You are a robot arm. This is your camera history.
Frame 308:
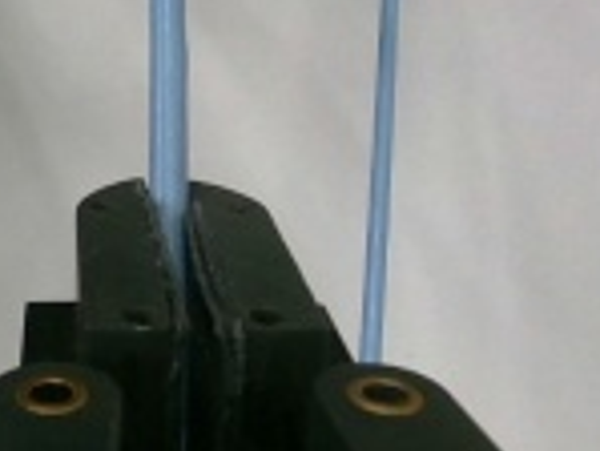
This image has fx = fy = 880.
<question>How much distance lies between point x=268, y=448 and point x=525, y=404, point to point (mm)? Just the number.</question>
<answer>147</answer>
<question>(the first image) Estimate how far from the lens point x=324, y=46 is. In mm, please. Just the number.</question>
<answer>268</answer>
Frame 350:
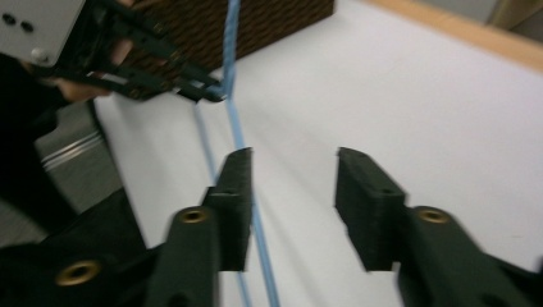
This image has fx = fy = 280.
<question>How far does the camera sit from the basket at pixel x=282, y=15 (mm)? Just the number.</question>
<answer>437</answer>
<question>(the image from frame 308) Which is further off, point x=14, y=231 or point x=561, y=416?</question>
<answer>point x=14, y=231</answer>
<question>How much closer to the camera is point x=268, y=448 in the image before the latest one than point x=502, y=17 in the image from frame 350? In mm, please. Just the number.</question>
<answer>1123</answer>
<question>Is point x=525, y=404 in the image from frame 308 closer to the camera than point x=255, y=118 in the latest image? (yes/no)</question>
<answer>yes</answer>
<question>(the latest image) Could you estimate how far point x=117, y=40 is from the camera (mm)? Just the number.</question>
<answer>204</answer>
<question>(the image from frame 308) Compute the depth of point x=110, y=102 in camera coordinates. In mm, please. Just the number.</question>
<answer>267</answer>
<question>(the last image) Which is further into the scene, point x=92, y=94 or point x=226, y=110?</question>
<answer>point x=226, y=110</answer>
